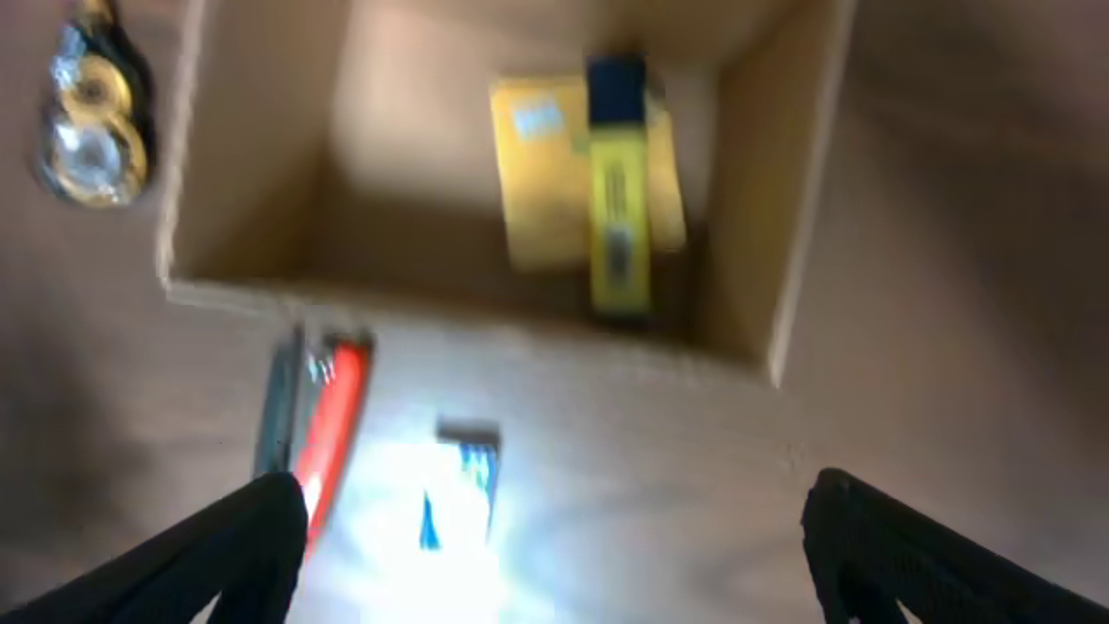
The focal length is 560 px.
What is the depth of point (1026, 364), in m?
0.278
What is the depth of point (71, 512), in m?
0.266
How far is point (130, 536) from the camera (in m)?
0.269
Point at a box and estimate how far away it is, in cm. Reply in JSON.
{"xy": [333, 189], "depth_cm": 26.0}
